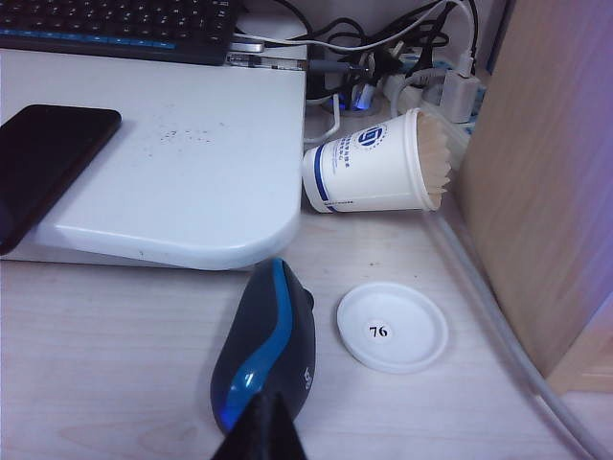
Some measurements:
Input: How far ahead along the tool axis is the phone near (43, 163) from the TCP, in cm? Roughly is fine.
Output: around 19 centimeters
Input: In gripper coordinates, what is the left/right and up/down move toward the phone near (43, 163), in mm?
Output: 165 millimeters to the left; 28 millimeters down
